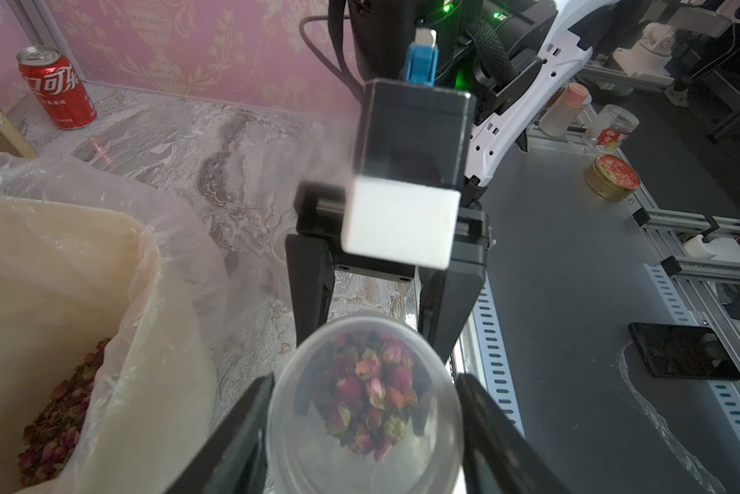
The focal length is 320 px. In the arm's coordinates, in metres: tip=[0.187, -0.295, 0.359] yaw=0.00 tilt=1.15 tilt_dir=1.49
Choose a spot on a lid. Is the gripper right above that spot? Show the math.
Lid: pixel (365, 403)
Where the gripper would land: (366, 389)
Error right in the picture ~ -0.001 m
Error up in the picture ~ -0.004 m
Picture right, in the arm's axes = (cos(yaw), sin(yaw)) = (cos(0.00), sin(0.00)) = (1.000, 0.000)
Picture up, in the arm's axes = (-sin(yaw), cos(yaw)) = (0.000, 1.000)
Move = error right * picture right + error up * picture up = -0.001 * (1.000, 0.000) + (-0.004) * (0.000, 1.000) = (-0.001, -0.004) m
Target = tip + move = (0.187, -0.295) + (-0.001, -0.004) = (0.186, -0.299) m
Length of the move = sqrt((-0.001)**2 + (-0.004)**2) = 0.004 m
Lined up (within 0.02 m)? 0.004 < 0.02, so yes
